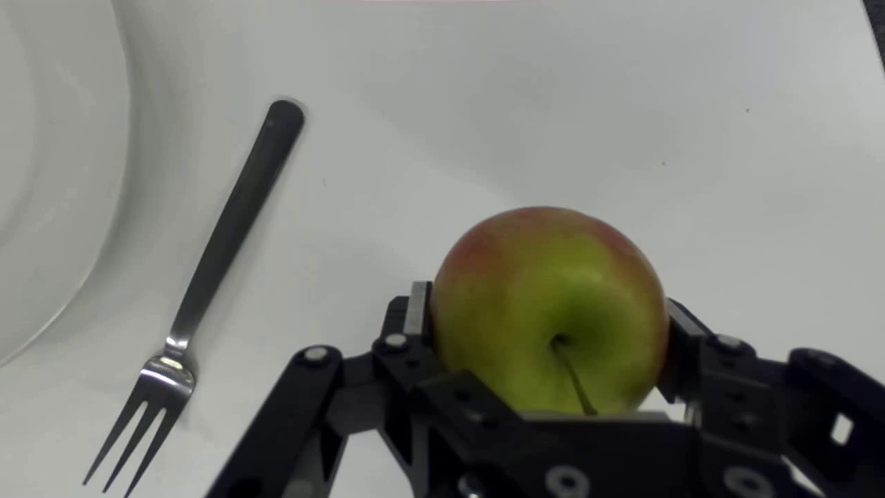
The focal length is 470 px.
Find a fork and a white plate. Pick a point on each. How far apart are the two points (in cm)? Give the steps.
Fork: pixel (228, 229), depth ≈ 21.1 cm
White plate: pixel (61, 207), depth ≈ 19.2 cm
Offset in the image plane ≈ 6.0 cm
Depth offset = 21.1 − 19.2 = 1.9 cm
Total distance = √(offset in the image plane² + depth offset²) = √(6.0² + 1.9²) = 6.3 cm
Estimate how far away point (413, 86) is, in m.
0.207
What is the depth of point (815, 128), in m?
0.217
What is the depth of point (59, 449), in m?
0.229
